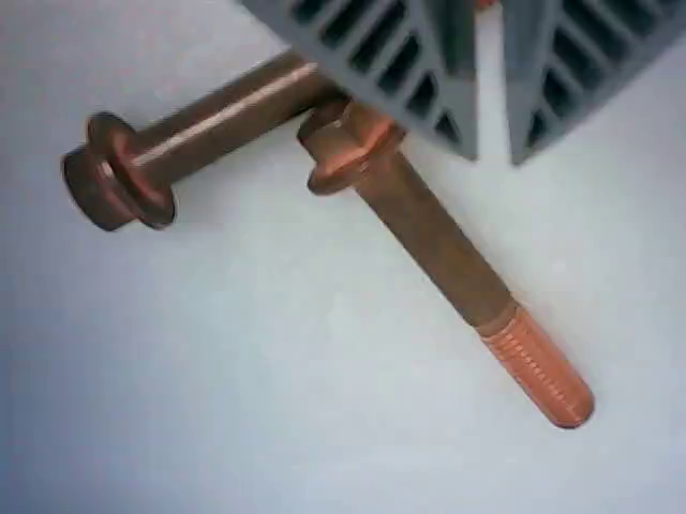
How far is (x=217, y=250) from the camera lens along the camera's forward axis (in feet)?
0.68

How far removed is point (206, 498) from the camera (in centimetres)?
16.6

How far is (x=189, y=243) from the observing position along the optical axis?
0.21 metres

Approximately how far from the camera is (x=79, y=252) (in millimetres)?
207

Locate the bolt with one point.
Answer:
[429,235]

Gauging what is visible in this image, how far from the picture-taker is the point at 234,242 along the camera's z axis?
0.21m
